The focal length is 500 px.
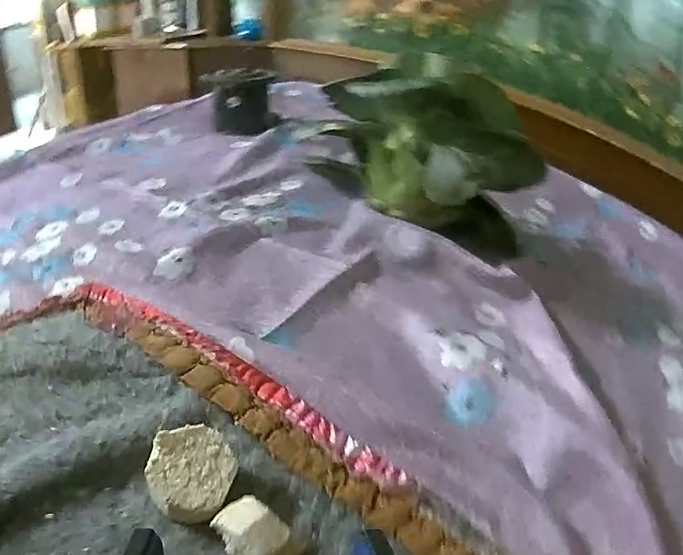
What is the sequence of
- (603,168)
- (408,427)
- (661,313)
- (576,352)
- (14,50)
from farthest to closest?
1. (14,50)
2. (603,168)
3. (661,313)
4. (576,352)
5. (408,427)

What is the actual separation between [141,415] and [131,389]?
16mm

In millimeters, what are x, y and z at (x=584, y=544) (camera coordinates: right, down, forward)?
(95, 89, 149)

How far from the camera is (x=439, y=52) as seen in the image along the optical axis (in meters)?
1.192

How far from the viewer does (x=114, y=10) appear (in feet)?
5.468

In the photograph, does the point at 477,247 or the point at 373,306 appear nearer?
the point at 373,306

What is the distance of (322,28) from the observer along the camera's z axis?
134.4cm

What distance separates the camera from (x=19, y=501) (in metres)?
0.132

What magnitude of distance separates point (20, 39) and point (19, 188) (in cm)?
424.2

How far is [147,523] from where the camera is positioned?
0.448 feet

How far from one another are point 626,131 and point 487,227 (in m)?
0.938

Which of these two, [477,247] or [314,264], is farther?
[477,247]

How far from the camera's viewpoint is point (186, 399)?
6.99 inches

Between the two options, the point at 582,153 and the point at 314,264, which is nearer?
the point at 314,264

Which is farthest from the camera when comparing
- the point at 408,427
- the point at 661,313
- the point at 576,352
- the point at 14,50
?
the point at 14,50

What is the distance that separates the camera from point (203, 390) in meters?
0.181

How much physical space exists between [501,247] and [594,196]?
0.743 feet

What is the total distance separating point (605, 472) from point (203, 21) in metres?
1.739

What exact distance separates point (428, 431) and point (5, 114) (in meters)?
4.041

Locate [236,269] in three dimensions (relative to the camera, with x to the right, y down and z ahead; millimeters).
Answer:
(-57, -5, 273)

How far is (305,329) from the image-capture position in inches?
9.18

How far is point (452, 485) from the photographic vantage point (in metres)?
0.164

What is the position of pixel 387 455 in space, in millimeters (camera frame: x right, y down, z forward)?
(18, 63, 171)
